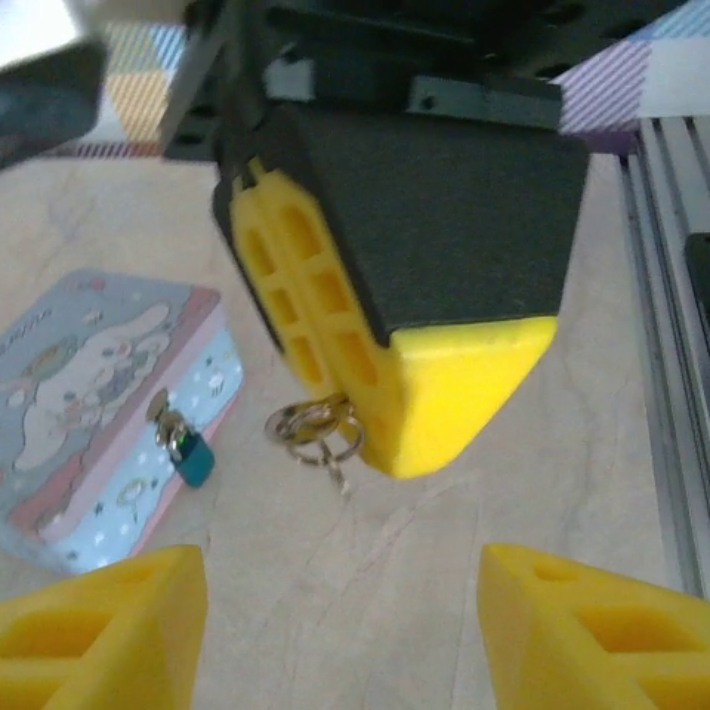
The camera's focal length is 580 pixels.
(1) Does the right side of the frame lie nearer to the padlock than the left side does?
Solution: no
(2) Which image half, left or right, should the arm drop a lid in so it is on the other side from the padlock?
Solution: right
